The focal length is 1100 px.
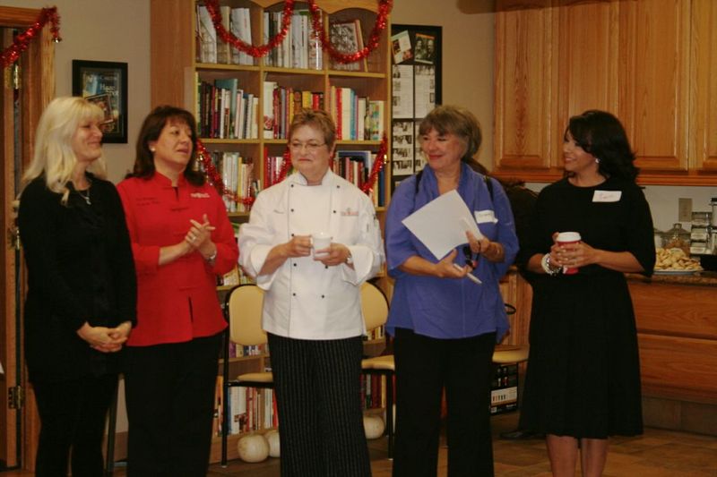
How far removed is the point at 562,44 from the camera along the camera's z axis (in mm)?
6508

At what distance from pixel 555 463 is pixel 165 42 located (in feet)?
8.76

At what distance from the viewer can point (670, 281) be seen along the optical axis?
580 centimetres

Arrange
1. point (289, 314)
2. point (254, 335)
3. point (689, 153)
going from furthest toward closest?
point (689, 153)
point (254, 335)
point (289, 314)

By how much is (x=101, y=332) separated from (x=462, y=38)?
3924 millimetres

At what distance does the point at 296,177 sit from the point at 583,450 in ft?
4.71

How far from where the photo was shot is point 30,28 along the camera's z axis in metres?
4.89

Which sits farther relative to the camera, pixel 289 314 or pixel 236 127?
pixel 236 127

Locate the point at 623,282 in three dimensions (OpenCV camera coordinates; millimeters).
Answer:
(949, 157, 3928)

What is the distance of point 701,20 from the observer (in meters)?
5.88

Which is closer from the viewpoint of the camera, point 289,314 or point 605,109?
point 289,314

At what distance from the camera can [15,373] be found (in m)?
5.17

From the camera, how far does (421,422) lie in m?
3.77

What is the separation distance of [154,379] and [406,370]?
2.81 feet

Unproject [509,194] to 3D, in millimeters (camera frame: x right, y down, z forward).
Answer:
(676, -197, 4906)

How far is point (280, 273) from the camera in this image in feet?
12.4

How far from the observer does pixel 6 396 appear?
5168mm

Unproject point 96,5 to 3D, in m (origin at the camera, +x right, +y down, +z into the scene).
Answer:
(-1.21, -1.08, 5.07)

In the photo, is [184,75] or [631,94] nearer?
[184,75]

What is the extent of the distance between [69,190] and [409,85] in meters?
3.36

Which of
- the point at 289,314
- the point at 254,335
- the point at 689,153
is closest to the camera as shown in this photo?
the point at 289,314

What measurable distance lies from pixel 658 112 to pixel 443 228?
282 cm

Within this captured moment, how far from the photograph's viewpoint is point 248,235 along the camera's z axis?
3.85 m
